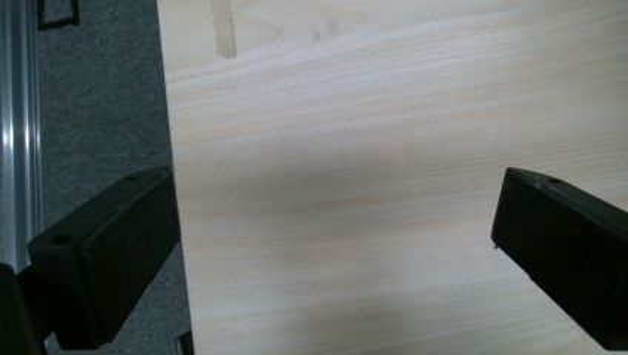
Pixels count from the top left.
Who's farther from the camera here, the point at (141, 274) or the point at (403, 80)?

the point at (403, 80)

The point at (147, 198) is how far from the point at (403, 80)? A rough figure will do. Don't use digits.

twelve centimetres

distance camera the point at (413, 88)
A rough figure will do. Don't use digits.

fifteen centimetres

Could you figure out which of the point at (251, 244) and the point at (147, 198) is farther away?

the point at (251, 244)

Could you estimate how far the point at (596, 139) is from the camera? A rough figure will do. Don't use digits.

fifteen centimetres

If I'm looking through this camera, how far away is the point at (369, 39)? A rough figure will do. Don't use digits.

sixteen centimetres

How far is it from the point at (413, 88) over to the point at (251, 244)? A rough figure will do. Don't use digits.

eleven centimetres

